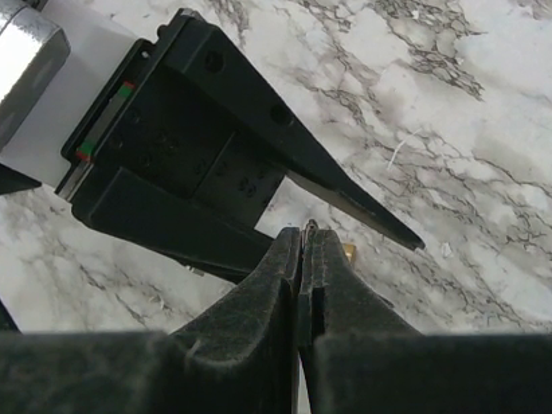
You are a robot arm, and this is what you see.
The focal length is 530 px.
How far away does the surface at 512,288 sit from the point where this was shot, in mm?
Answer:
I'd say 341 millimetres.
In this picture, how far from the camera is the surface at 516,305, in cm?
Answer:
That's 33.8 centimetres.
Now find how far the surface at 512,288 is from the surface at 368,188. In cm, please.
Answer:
Straight line: 12.0 centimetres.
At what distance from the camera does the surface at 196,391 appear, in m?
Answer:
0.039 metres, roughly.
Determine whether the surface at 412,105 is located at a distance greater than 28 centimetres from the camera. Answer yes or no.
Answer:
yes
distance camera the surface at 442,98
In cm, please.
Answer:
It's roughly 38.7 centimetres from the lens.
